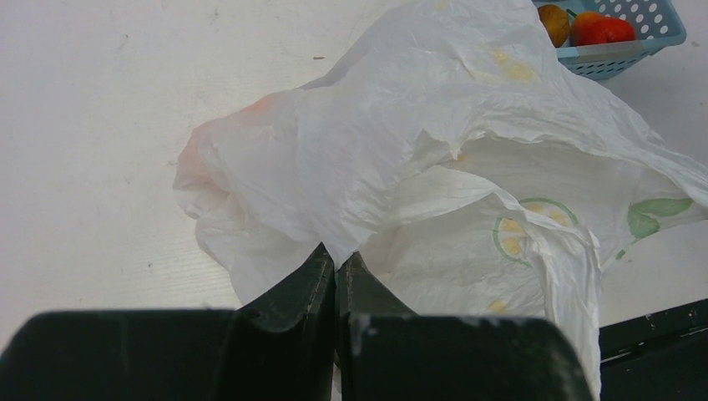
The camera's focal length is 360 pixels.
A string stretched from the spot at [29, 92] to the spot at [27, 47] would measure 0.05 m.
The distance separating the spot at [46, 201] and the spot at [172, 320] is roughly 0.39 m.
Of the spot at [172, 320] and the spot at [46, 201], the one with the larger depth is the spot at [46, 201].
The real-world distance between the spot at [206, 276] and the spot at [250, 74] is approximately 0.21 m.
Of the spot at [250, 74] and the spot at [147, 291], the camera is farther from the spot at [250, 74].
